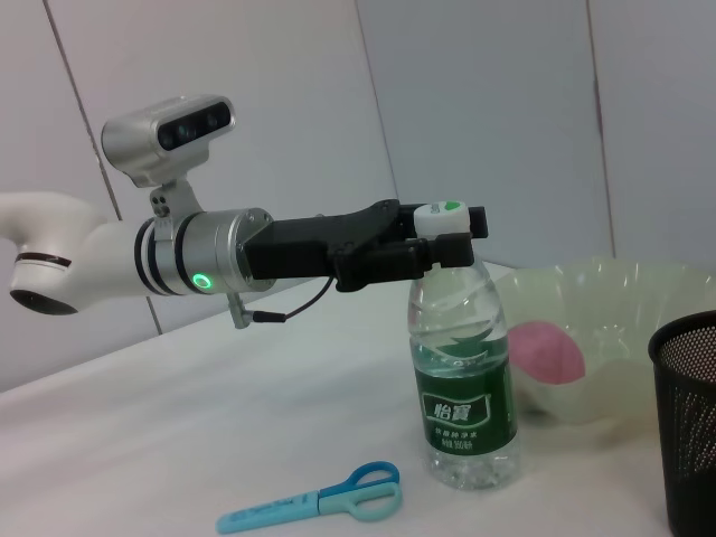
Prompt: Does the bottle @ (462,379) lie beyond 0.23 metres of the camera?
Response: Yes

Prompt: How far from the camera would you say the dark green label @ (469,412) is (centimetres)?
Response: 39.9

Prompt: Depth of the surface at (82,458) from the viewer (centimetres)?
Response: 57.9

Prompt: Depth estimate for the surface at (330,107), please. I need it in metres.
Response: 0.914

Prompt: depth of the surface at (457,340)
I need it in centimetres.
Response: 39.3

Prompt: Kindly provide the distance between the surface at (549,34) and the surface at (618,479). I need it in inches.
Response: 16.0

